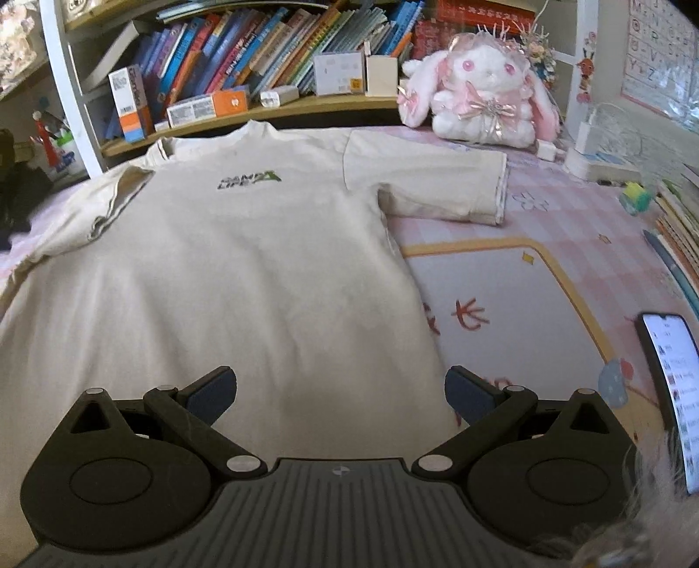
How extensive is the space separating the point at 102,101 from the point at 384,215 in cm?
62.9

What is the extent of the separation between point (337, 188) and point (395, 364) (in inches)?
8.23

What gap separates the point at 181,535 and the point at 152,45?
0.693 meters

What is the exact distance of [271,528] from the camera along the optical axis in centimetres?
3.9

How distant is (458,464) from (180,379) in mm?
179

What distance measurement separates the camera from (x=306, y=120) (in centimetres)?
49.3

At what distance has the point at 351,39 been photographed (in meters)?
0.440

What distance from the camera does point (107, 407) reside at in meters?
0.065

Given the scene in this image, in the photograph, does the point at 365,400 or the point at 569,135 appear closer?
the point at 365,400

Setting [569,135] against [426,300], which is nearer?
[426,300]

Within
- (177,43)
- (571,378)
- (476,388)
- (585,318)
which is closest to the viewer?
(476,388)

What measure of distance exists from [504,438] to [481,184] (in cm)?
32.5

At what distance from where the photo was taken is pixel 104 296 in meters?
0.240

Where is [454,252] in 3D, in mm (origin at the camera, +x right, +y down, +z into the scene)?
(94, -30, 252)

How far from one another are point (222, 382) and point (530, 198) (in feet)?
1.159

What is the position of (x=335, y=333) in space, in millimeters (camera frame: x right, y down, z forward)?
(-2, 27, 201)

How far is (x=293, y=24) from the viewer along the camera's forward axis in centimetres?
42.1

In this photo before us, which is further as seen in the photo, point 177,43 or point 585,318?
point 177,43

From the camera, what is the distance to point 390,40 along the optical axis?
44.1 cm

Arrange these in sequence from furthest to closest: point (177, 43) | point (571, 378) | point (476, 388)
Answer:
1. point (177, 43)
2. point (571, 378)
3. point (476, 388)

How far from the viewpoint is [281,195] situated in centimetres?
32.6

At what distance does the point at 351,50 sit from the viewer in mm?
452

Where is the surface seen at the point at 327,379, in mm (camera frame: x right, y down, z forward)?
(-6, 50, 180)
